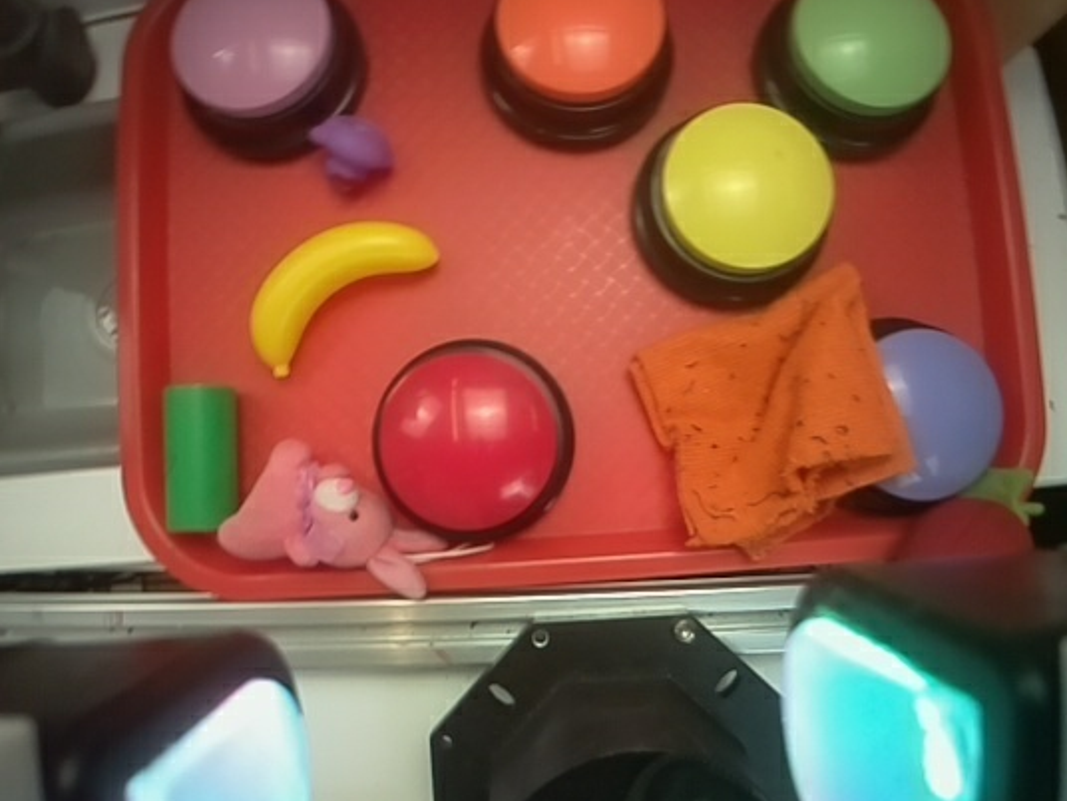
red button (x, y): x=472, y=435
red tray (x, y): x=552, y=250
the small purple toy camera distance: 27 centimetres
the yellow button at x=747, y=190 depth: 26 centimetres
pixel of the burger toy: no burger toy in this image
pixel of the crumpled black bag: crumpled black bag not visible
